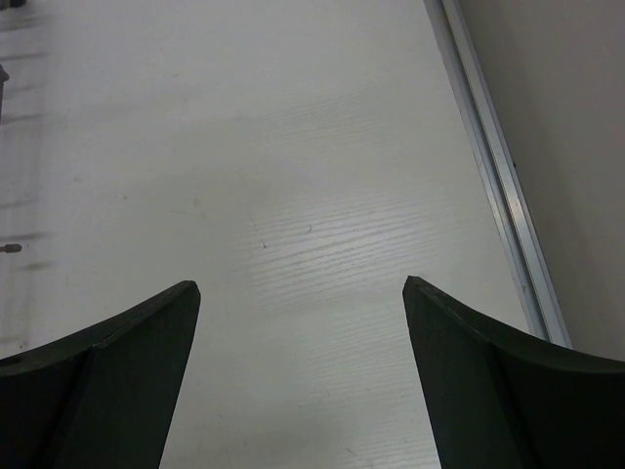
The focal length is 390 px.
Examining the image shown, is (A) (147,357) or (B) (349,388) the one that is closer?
(A) (147,357)

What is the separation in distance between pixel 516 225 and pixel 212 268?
245mm

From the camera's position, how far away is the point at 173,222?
0.31m

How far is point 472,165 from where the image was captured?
1.003 ft

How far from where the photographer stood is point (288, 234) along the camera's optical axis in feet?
0.99

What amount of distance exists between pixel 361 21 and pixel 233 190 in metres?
0.19

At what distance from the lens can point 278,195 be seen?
0.31 metres

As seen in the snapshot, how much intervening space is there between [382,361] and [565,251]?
6.86 inches

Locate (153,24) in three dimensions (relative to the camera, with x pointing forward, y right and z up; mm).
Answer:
(351, -148, 195)

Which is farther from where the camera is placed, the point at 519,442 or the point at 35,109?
the point at 35,109

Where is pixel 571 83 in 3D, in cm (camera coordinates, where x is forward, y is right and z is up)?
(27.3, 18.4, 11.0)

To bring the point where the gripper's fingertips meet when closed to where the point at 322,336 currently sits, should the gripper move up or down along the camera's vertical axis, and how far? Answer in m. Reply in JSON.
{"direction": "down", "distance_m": 0.054}

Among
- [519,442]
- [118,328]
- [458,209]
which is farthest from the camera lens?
[458,209]

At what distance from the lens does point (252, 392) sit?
10.95 inches

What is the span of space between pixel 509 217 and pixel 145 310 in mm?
298

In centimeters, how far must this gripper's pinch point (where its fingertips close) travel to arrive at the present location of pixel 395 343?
15.7

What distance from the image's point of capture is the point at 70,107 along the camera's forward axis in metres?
0.34

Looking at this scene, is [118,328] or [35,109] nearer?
[118,328]

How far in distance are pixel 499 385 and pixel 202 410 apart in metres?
0.26

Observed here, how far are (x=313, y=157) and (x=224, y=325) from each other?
149 mm

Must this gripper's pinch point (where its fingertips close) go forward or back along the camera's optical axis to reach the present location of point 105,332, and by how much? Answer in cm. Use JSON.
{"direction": "back", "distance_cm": 5.7}

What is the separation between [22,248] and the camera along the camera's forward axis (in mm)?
312

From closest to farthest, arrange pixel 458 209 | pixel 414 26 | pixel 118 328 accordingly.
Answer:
pixel 118 328
pixel 458 209
pixel 414 26

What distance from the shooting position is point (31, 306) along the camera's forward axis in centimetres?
30.1

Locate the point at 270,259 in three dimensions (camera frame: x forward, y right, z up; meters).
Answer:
(0.299, -0.034, -0.017)

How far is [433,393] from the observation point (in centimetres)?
11.3

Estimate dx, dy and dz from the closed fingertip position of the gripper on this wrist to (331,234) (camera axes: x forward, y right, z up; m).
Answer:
(0.151, 0.018, 0.022)
